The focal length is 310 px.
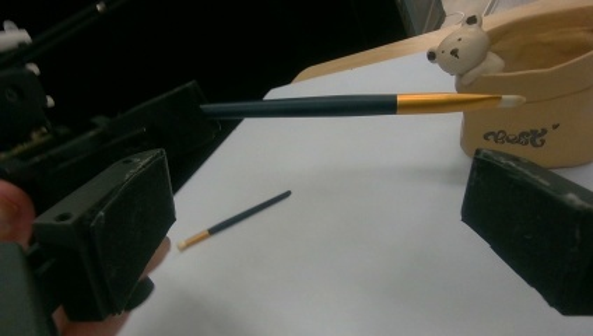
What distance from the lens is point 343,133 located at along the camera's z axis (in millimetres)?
360

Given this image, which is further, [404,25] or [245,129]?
[404,25]

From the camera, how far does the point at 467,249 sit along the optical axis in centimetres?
18.8

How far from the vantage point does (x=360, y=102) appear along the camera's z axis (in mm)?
112

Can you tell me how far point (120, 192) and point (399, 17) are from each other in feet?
5.30

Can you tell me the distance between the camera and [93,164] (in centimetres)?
12.3

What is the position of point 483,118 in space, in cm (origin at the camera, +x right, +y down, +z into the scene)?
(12.0, -3.2, 19.4)

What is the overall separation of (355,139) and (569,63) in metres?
0.20

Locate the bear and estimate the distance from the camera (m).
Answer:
[462, 48], 0.170 m

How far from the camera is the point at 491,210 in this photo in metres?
0.08

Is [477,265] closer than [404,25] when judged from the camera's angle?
Yes

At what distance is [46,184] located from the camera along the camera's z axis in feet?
0.38

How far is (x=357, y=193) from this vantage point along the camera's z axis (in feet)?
0.91

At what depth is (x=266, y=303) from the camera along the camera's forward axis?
24.2cm

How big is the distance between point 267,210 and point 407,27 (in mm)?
1468

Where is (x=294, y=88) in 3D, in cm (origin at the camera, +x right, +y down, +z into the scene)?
(-0.3, -14.3, 55.1)

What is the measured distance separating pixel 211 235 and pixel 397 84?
0.949 feet

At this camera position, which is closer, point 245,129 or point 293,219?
point 293,219
